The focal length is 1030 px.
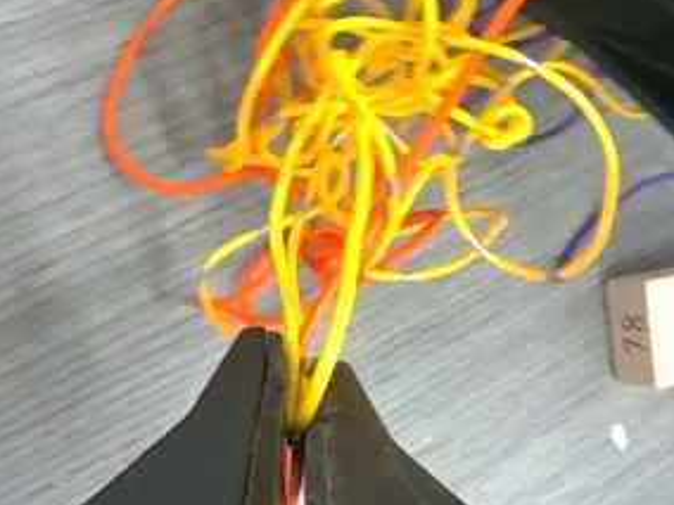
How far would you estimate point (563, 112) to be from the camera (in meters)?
0.235

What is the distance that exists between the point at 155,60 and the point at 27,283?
49 millimetres

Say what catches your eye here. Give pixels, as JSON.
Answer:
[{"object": "cables", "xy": [359, 62]}]

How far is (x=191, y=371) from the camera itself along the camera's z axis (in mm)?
200

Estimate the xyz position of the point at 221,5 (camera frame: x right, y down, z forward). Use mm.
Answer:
(-23, -49, 203)

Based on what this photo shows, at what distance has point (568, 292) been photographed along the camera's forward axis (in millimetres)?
235

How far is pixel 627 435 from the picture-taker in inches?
9.52

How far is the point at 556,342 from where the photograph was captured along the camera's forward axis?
234 millimetres

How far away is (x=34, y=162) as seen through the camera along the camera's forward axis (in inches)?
7.42

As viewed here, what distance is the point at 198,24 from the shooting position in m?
0.201

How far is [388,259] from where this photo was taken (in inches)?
8.46

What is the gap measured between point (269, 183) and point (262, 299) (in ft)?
0.076

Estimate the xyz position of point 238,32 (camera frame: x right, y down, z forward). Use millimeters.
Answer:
(-20, -44, 204)

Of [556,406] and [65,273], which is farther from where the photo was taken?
[556,406]

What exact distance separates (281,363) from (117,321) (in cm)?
7.0

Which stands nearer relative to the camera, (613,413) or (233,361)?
(233,361)

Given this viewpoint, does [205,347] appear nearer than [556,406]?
Yes

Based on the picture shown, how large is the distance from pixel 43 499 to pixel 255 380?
0.271 ft
